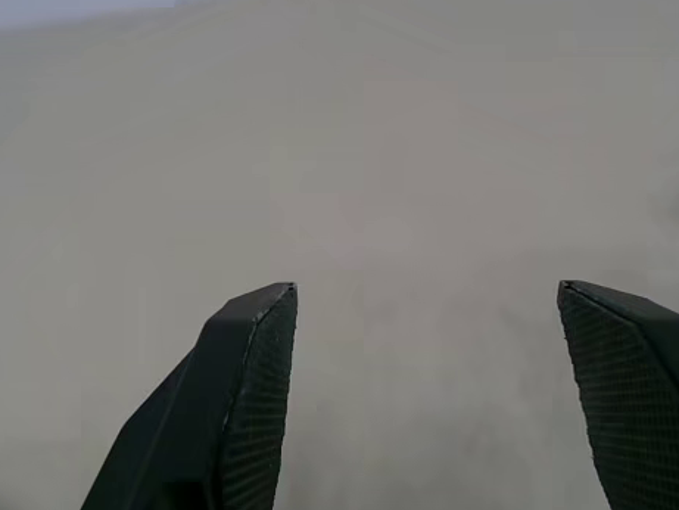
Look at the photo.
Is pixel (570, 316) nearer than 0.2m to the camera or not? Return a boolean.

true

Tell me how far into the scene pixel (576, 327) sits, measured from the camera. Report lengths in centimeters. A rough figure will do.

10

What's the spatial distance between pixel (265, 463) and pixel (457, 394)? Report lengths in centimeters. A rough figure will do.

12

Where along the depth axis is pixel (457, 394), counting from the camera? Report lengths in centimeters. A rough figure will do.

18

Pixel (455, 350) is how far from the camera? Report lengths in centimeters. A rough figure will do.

20

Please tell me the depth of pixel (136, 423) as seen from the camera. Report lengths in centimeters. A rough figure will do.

7

